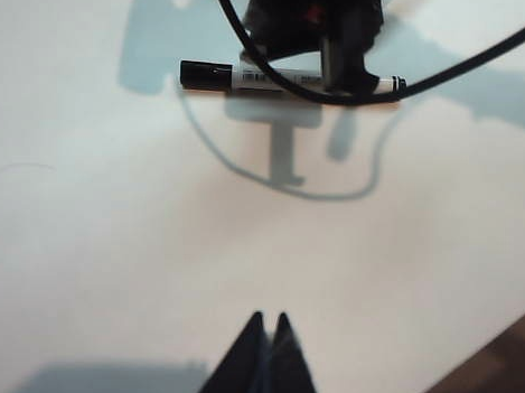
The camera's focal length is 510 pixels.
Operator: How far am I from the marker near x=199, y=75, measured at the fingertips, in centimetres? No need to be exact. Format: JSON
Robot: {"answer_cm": 23}
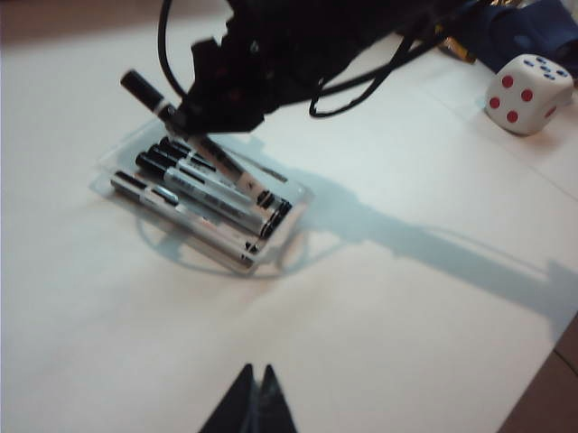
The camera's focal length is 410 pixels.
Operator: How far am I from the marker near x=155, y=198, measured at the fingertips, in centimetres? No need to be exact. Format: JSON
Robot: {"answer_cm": 29}
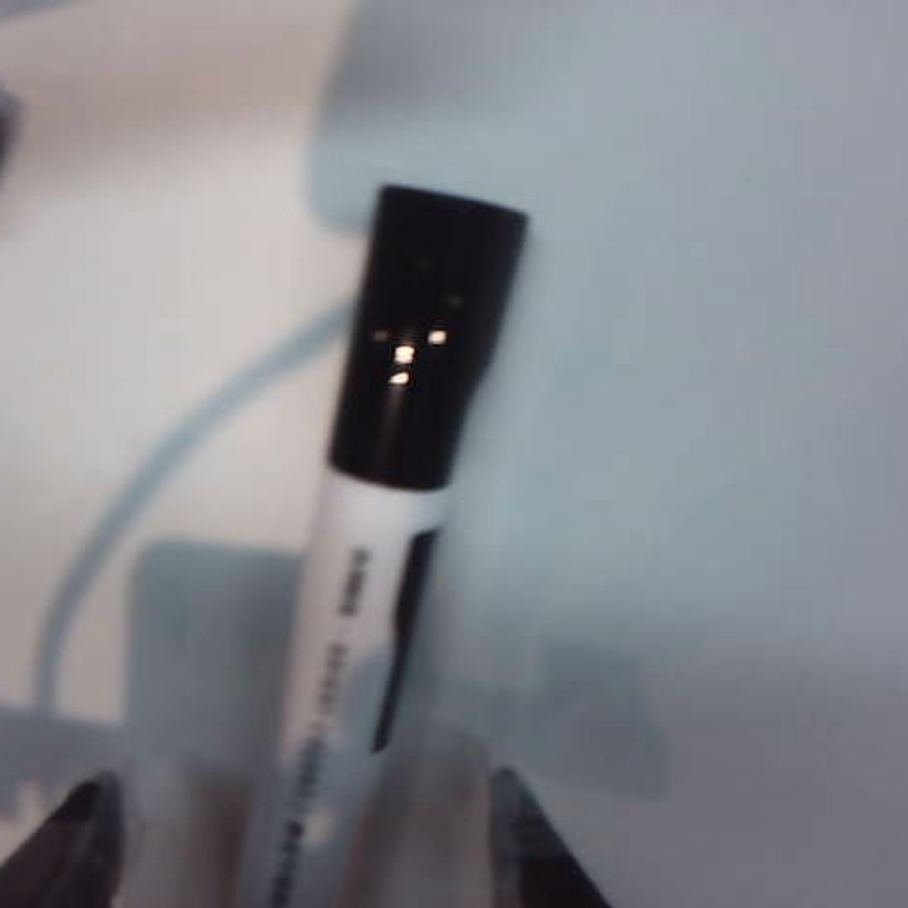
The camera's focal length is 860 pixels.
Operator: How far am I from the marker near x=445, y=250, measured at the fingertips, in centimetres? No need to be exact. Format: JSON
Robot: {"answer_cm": 6}
